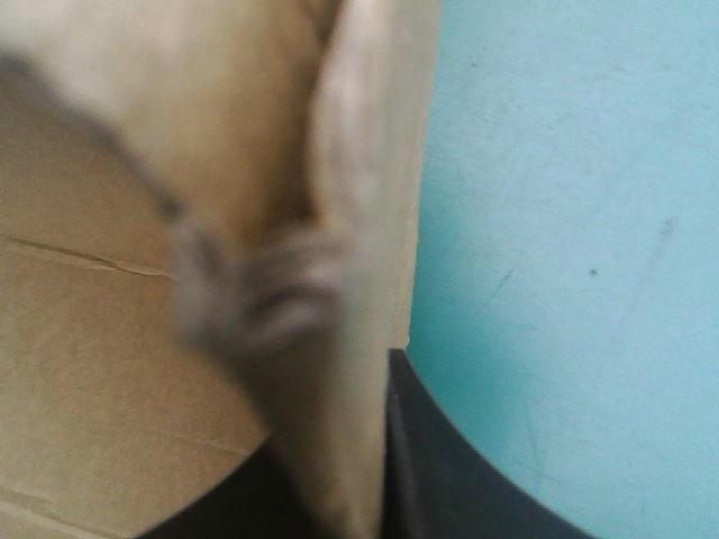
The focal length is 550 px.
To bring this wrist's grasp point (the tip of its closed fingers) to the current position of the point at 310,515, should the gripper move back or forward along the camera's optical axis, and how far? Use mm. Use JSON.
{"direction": "back", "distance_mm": 58}

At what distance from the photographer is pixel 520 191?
261 mm

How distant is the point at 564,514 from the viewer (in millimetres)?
240

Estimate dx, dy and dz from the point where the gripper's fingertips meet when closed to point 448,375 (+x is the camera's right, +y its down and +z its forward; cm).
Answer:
(4.0, 2.9, 13.4)

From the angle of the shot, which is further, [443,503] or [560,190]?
[560,190]

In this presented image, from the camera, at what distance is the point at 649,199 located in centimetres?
25.1

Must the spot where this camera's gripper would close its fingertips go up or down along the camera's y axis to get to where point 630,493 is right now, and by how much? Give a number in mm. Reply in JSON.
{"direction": "down", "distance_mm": 73}

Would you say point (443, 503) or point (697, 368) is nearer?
point (443, 503)

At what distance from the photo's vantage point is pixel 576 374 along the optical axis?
24.6 cm

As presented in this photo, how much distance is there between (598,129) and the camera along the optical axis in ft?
0.848

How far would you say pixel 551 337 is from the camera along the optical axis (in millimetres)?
250

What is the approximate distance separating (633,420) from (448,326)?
0.086m

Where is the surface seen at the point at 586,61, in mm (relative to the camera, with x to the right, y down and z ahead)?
(108, -86, 263)

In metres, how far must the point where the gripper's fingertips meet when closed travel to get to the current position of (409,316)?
0.141

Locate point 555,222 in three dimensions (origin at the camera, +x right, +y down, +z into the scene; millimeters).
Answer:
(91, -10, 256)

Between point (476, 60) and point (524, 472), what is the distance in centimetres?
19.3

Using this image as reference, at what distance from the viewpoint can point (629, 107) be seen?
257 mm

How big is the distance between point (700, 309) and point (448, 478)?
217 millimetres

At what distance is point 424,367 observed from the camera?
0.258 metres

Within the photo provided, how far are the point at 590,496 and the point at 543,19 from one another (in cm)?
21.8

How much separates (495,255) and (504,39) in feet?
0.347

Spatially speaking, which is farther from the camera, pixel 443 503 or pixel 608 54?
pixel 608 54

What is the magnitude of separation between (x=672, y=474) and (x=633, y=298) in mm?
74

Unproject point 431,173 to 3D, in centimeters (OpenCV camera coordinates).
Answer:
(3.6, -3.4, 26.9)

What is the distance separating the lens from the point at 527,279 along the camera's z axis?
0.255 m
